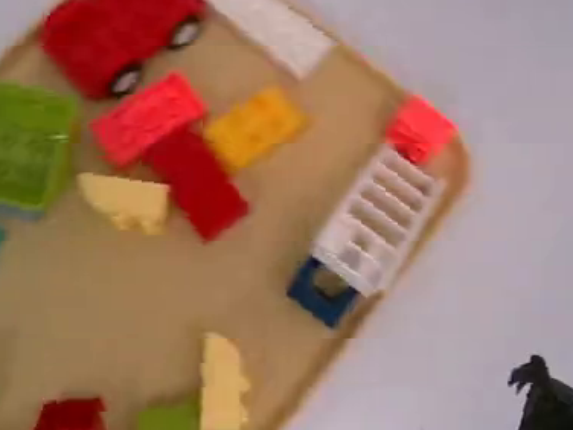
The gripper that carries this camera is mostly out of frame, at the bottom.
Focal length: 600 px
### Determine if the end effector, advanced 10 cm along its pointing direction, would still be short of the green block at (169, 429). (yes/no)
Yes.

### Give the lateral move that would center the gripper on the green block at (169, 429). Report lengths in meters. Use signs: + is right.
-0.030

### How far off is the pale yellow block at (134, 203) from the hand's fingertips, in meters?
0.234

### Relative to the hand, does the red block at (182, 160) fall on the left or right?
left

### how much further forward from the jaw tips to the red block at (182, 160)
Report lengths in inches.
9.7

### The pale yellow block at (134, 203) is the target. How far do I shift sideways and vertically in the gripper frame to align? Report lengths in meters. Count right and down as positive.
(-0.051, 0.071)

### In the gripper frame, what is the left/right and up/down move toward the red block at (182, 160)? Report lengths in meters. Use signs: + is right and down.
(-0.027, 0.058)

